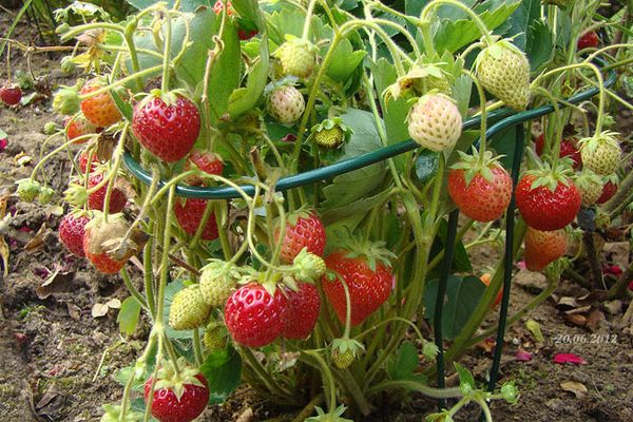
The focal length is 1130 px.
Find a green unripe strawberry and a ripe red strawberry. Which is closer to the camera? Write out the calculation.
Green unripe strawberry: at (504, 73), depth ≈ 51.3 cm
Ripe red strawberry: at (358, 280), depth ≈ 56.5 cm
Compare the depths: 51.3 < 56.5
Closer to the camera: green unripe strawberry
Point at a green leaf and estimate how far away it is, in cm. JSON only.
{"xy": [355, 149], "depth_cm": 56.1}
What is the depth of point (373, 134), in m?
0.566
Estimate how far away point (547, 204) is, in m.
0.586
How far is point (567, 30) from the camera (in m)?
0.645
